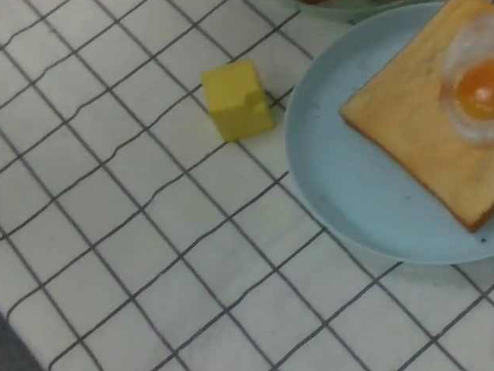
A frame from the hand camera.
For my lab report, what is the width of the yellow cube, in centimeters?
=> 3.6
